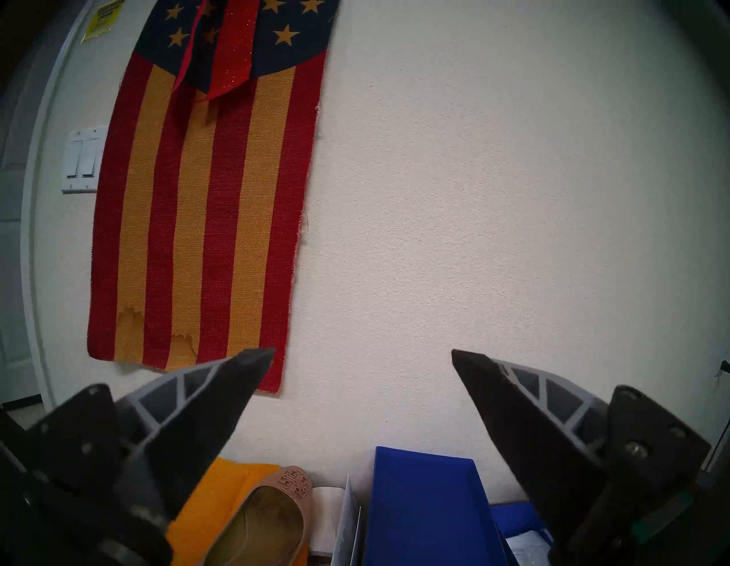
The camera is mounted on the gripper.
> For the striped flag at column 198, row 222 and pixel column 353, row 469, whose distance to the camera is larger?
pixel column 353, row 469
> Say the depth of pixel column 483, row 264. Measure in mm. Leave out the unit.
409
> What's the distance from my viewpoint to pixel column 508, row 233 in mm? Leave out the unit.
402
